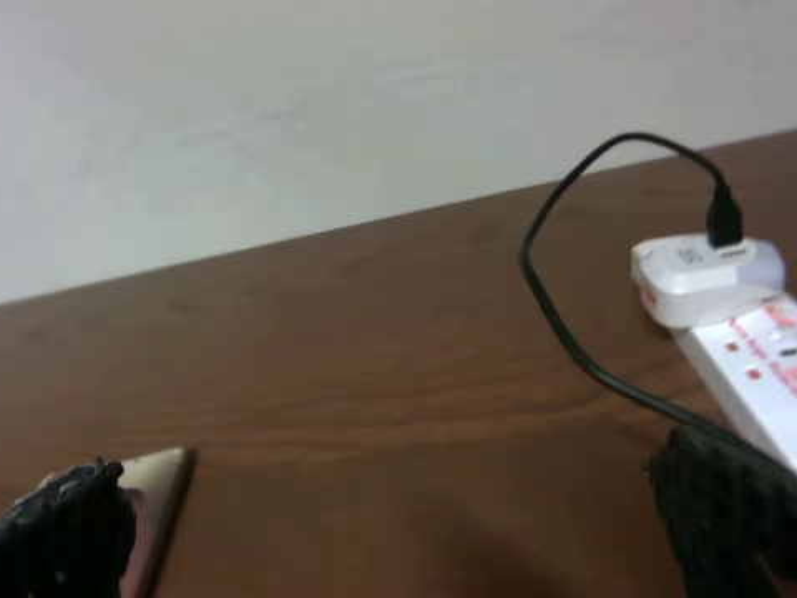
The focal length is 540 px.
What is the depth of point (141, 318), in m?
0.57
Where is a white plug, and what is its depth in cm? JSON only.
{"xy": [703, 283], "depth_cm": 29.5}
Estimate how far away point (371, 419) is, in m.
0.35
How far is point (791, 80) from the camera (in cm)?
51.6
